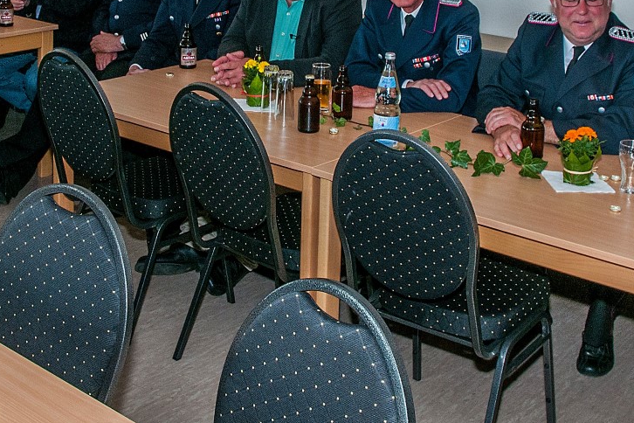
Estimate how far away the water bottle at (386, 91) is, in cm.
327.9
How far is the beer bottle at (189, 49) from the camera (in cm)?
427.0
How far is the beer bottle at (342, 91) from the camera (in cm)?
346.5
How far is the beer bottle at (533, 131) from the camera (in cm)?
302.7
